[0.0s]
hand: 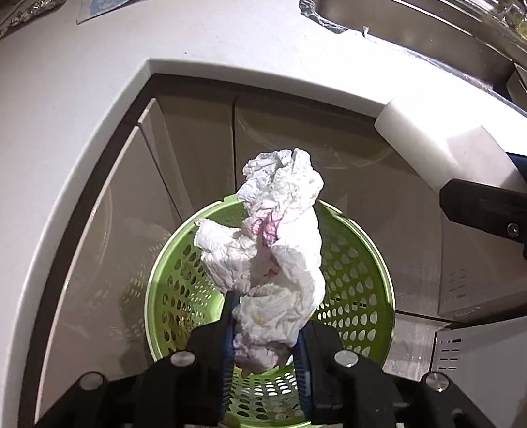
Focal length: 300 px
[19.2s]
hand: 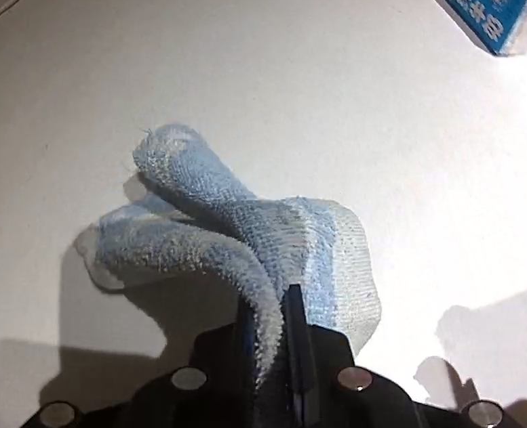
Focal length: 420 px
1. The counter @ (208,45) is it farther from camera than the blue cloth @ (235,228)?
Yes
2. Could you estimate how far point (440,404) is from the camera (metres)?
About 0.179 metres
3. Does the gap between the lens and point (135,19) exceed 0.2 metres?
Yes
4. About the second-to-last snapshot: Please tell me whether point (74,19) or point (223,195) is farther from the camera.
Point (223,195)
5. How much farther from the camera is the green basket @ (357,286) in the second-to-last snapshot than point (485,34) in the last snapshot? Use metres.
0.067 metres
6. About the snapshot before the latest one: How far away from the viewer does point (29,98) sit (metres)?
About 0.194 metres
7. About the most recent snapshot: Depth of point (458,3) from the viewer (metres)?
About 0.310 metres
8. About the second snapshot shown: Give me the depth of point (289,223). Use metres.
About 0.129 metres
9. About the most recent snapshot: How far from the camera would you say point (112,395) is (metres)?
About 0.181 metres
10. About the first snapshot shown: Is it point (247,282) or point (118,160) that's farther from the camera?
Point (118,160)
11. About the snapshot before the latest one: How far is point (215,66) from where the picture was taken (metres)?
About 0.212 metres
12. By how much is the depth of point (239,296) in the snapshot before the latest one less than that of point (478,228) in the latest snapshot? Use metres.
0.115 metres
